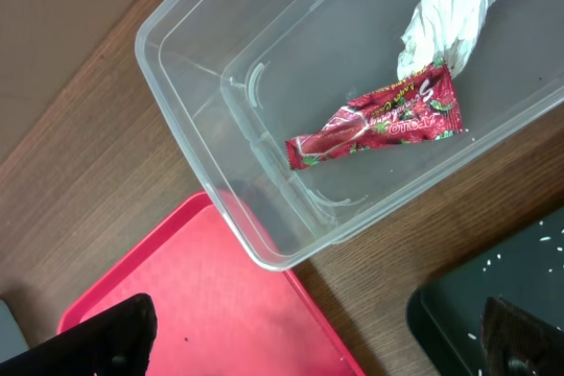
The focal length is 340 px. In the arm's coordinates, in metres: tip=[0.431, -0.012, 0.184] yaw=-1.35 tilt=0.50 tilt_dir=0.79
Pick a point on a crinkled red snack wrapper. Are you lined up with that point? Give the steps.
Crinkled red snack wrapper: pixel (407, 114)
Where the gripper would land: (385, 226)
Gap right in the picture ≈ 0.018 m
Gap up in the picture ≈ 0.088 m
Picture right, in the arm's axes = (cos(yaw), sin(yaw)) = (cos(-1.35), sin(-1.35)) = (0.219, -0.976)
Picture up, in the arm's axes = (-sin(yaw), cos(yaw)) = (0.976, 0.219)
Move = gap right * picture right + gap up * picture up = 0.018 * (0.219, -0.976) + 0.088 * (0.976, 0.219) = (0.090, 0.002) m
Target = tip + move = (0.431, -0.012) + (0.090, 0.002) = (0.521, -0.010) m
Length of the move = sqrt(0.090^2 + 0.002^2) = 0.090 m
Lined up (within 0.02 m)? 0.090 >= 0.02, so no
